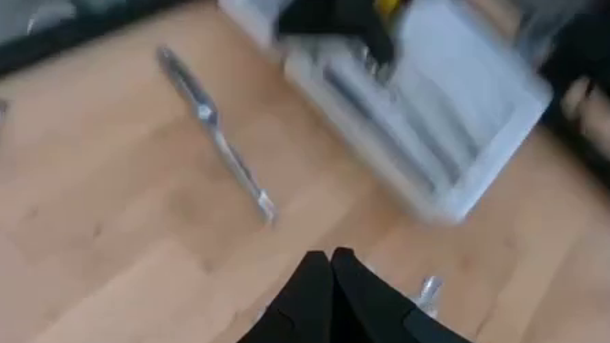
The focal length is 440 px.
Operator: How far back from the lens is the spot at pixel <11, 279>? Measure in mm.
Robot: 321 mm
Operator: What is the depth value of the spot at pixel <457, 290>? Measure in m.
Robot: 0.492 m
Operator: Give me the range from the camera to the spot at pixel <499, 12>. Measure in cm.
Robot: 79.2 cm
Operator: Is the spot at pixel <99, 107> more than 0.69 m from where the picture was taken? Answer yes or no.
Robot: no
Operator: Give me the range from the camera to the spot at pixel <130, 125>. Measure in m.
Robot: 0.421 m
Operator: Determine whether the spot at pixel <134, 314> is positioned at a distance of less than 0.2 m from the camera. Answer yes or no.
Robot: no
